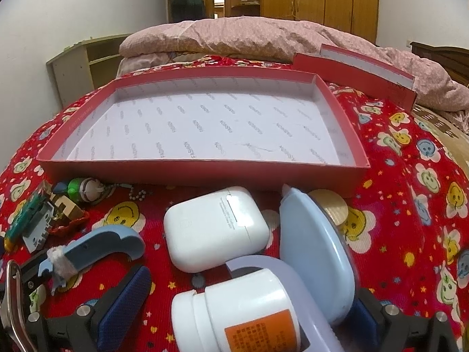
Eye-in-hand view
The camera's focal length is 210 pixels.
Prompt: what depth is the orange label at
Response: around 2.4 inches

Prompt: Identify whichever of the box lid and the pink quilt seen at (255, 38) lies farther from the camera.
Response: the pink quilt

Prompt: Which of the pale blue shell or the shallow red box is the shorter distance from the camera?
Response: the pale blue shell

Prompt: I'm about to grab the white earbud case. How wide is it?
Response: around 2.1 inches

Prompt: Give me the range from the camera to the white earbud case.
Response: around 4.2 inches

